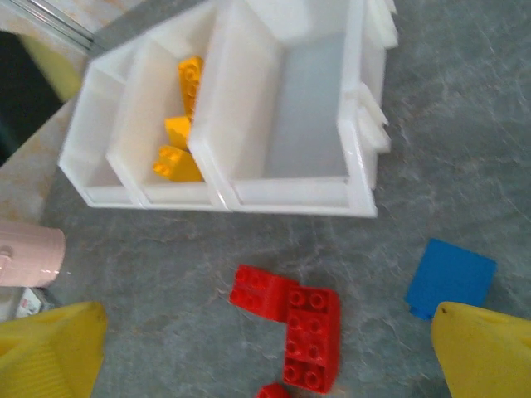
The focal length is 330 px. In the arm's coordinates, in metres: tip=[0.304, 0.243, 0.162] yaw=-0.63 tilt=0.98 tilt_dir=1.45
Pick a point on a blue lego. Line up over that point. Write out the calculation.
Blue lego: at (454, 274)
Where the gripper would land: (404, 317)
Offset right in the picture ≈ 0.036 m
Offset up in the picture ≈ 0.022 m
Picture right, in the arm's axes = (cos(yaw), sin(yaw)) = (cos(-0.63), sin(-0.63)) = (0.808, -0.589)
Picture up, in the arm's axes = (-sin(yaw), cos(yaw)) = (0.589, 0.808)
Move = offset right · picture right + offset up · picture up = 0.036 · (0.808, -0.589) + 0.022 · (0.589, 0.808) = (0.042, -0.003) m
New position = tip + move = (0.304, 0.243) + (0.042, -0.003) = (0.346, 0.240) m
Distance to move = √(0.042² + (-0.003)²) = 0.042 m
Lined up already (within 0.02 m)? 0.042 ≥ 0.02, so no
